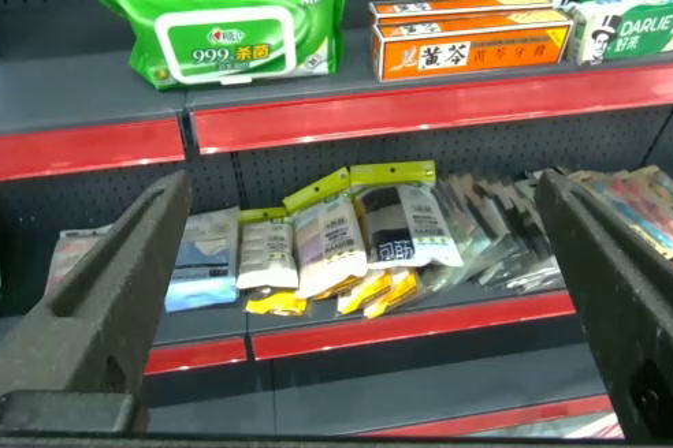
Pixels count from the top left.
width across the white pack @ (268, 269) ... 8.6cm
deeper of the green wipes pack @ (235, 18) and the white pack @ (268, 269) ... the white pack
